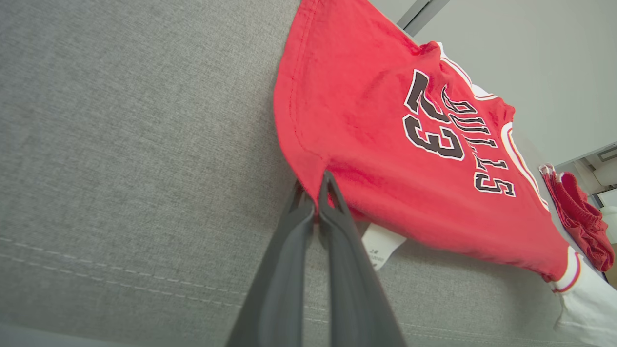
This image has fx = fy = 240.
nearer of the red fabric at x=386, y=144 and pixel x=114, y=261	pixel x=114, y=261
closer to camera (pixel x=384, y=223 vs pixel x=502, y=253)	pixel x=384, y=223
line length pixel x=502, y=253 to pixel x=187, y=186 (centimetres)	24.1
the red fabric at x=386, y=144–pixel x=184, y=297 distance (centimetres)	17.8
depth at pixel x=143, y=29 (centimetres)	14.2
